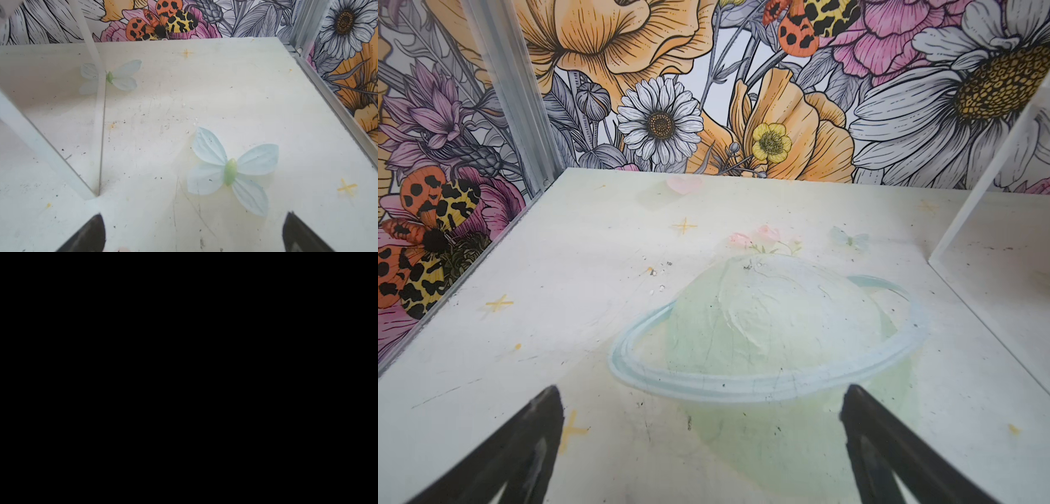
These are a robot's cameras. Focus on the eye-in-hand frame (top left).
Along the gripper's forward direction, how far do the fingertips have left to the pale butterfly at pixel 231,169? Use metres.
~0.110 metres
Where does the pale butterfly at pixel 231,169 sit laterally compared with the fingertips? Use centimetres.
4.5 centimetres right
